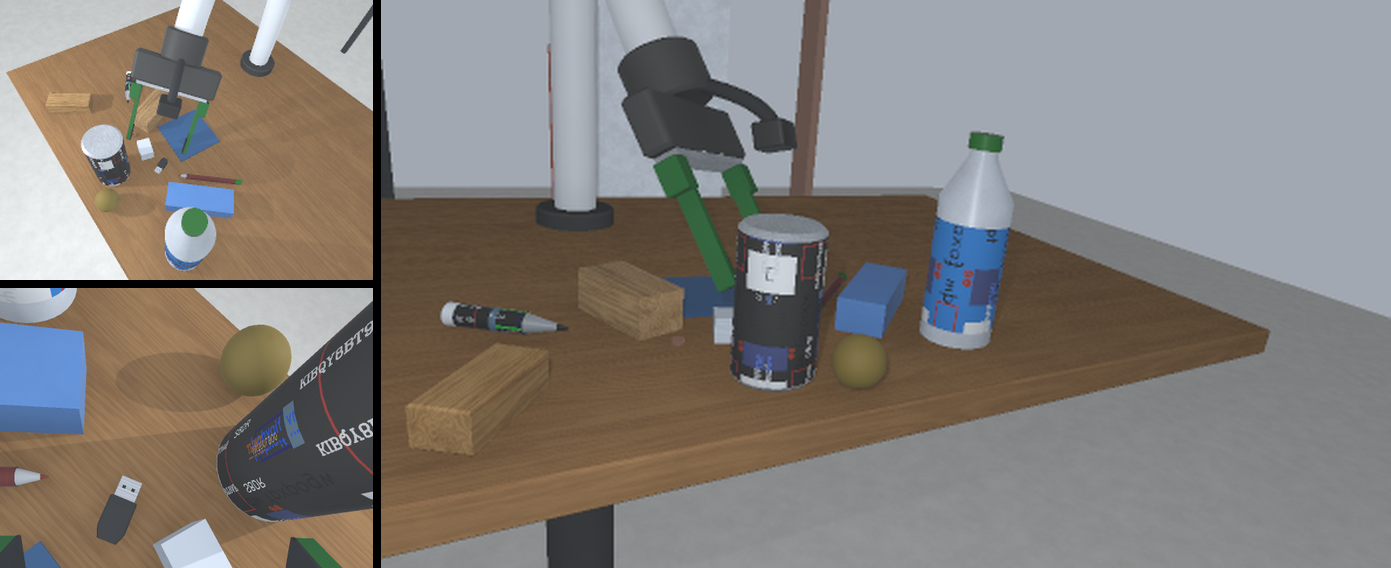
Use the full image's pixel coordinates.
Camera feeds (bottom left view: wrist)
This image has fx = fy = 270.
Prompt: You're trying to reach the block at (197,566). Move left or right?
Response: right

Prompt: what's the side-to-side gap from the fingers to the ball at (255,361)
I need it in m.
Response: right by 0.056 m

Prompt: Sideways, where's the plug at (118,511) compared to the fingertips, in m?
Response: left by 0.020 m

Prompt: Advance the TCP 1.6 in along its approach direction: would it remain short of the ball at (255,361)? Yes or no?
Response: yes

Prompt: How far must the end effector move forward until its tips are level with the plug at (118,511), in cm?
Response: about 4.0 cm

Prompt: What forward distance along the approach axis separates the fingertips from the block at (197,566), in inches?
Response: about 0.7 in

